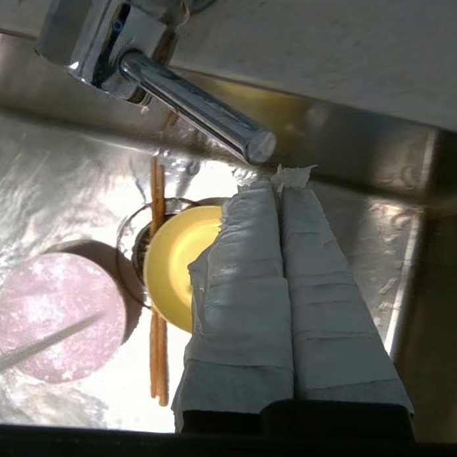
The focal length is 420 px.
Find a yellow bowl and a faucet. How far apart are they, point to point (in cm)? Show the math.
Yellow bowl: at (186, 235), depth ≈ 41.1 cm
Faucet: at (107, 38), depth ≈ 14.5 cm
Offset in the image plane ≈ 7.6 cm
Depth offset = 41.1 - 14.5 = 26.6 cm
Total distance = sqrt(offset in the image plane^2 + depth offset^2) = sqrt(7.6^2 + 26.6^2) = 27.7 cm
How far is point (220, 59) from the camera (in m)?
0.22
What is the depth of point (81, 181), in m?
0.44
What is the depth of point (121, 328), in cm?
40.8
